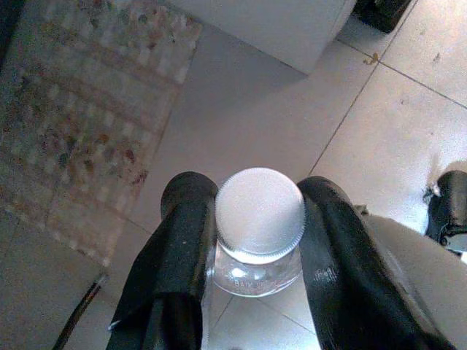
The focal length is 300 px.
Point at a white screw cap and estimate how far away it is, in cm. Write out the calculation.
Location: (259, 214)
Endpoints: (260, 168), (260, 264)
Apparent span = 264 - 168 = 96 px
Physical span ≈ 2.9 cm
Distance = focal length × physical span / apparent span = 300 × 2.9 / 96 = 9.1 cm
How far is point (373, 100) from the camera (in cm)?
63.0
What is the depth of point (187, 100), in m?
0.700
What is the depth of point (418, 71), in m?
0.610
